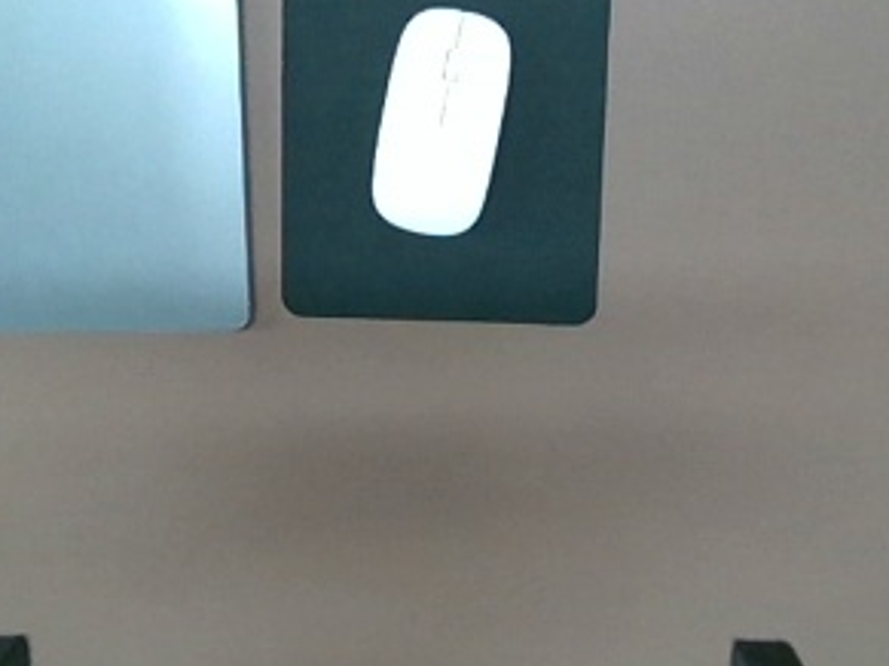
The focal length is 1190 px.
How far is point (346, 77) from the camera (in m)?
0.596
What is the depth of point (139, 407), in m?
0.629
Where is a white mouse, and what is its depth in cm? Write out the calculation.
Position in the image: (453, 56)
Edges: (420, 234), (461, 12)
Apparent size = √((461 - 420)² + (234 - 12)²) = 226 px
Physical size ≈ 11.3 cm
Distance from the camera = focal length × physical size / apparent size = 1190 × 11.3 / 226 = 59.5 cm
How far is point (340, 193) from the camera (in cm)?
60.7
